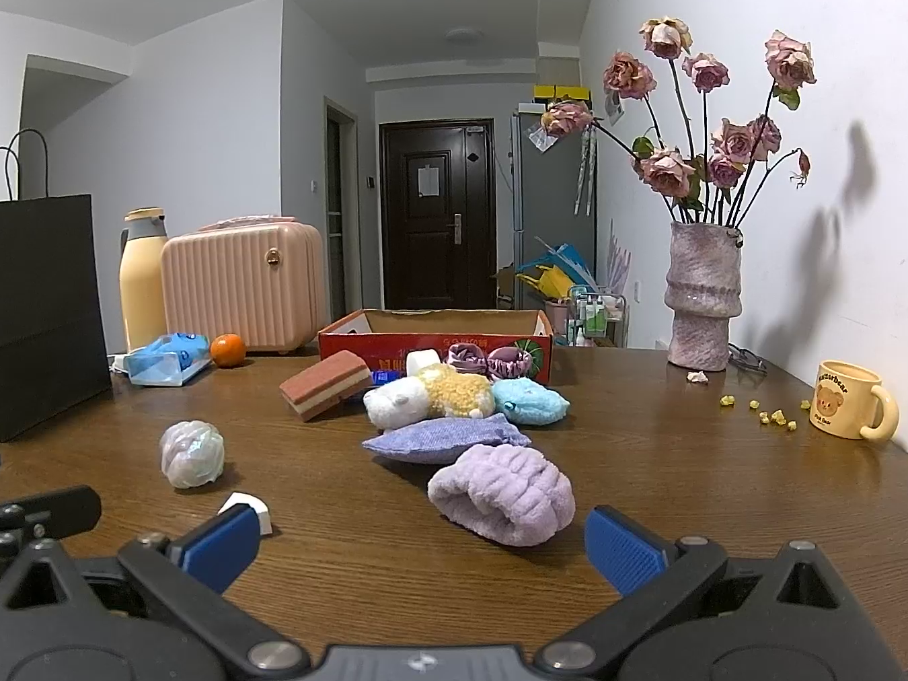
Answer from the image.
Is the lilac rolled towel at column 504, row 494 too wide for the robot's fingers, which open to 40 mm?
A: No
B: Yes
B: Yes
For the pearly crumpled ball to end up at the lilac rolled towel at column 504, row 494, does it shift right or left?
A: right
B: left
A: right
